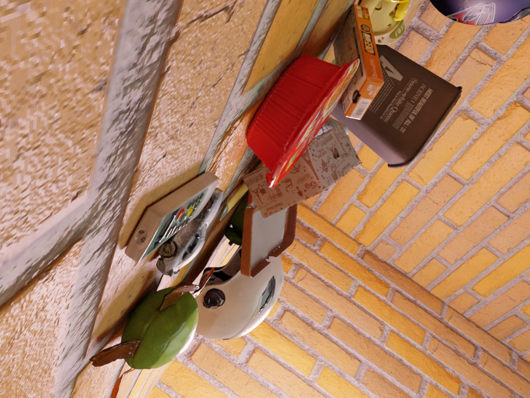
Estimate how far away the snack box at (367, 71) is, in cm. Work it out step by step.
Edge pixels: (350, 12), (365, 111)
Physical size ≈ 14.0 cm
Size in the image = √((365 - 350)² + (111 - 12)²) = 100 px
Focal length ≈ 510 px
Distance = focal length · physical size / size in the image = 510 · 14.0 / 100 = 71.4 cm
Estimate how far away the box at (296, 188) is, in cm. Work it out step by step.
Edge pixels: (350, 141), (241, 272)
Physical size ≈ 29.1 cm
Size in the image = √((350 - 241)² + (272 - 141)²) = 170 px
Distance = focal length · physical size / size in the image = 510 · 29.1 / 170 = 87.3 cm
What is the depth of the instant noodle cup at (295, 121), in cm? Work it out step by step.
Edge pixels: (356, 58), (269, 187)
Physical size ≈ 19.5 cm
Size in the image = √((356 - 269)² + (187 - 58)²) = 156 px
Distance = focal length · physical size / size in the image = 510 · 19.5 / 156 = 63.8 cm
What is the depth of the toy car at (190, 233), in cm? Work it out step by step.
Edge pixels: (223, 198), (156, 268)
Physical size ≈ 11.4 cm
Size in the image = √((223 - 156)² + (268 - 198)²) = 97 px
Distance = focal length · physical size / size in the image = 510 · 11.4 / 97 = 59.9 cm
